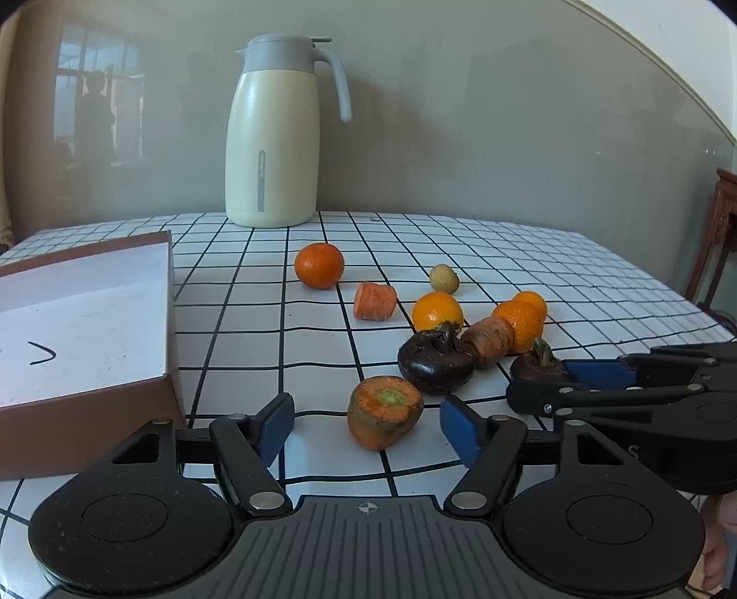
| the surface at (178,316) distance from the surface at (229,313) | 0.042 meters |
| the surface at (381,194) camera range | 0.579 meters |
| the surface at (352,228) range from camera | 0.473 meters |
| the surface at (175,58) range from camera | 0.383 meters |
| viewer distance to the surface at (614,77) | 0.503 meters |
| depth to the surface at (229,313) | 0.252 meters |
| lens-to-surface at (178,316) distance | 0.240 meters |
| the surface at (136,448) camera range | 0.074 meters |
